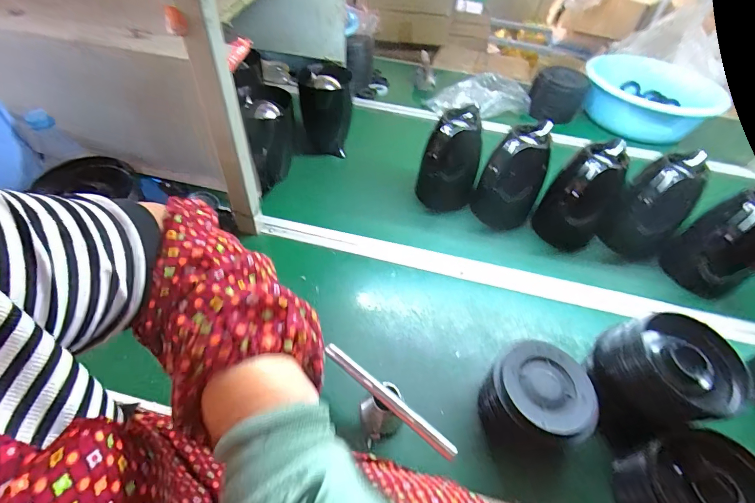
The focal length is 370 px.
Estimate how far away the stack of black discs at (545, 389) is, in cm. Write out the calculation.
Edges: (477, 397), (598, 398)
Actual size ≈ 16.1 cm
Apparent size = sqrt((598 - 477)^2 + (398 - 397)^2) = 121 px
Depth = focal length * actual size / apparent size = 370 * 16.1 / 121 = 49.2 cm
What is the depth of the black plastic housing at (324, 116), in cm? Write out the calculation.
Edges: (323, 61), (327, 155)
Actual size ≈ 22.7 cm
Apparent size = sqrt((327 - 323)^2 + (155 - 61)^2) = 94 px
Depth = focal length * actual size / apparent size = 370 * 22.7 / 94 = 89.4 cm
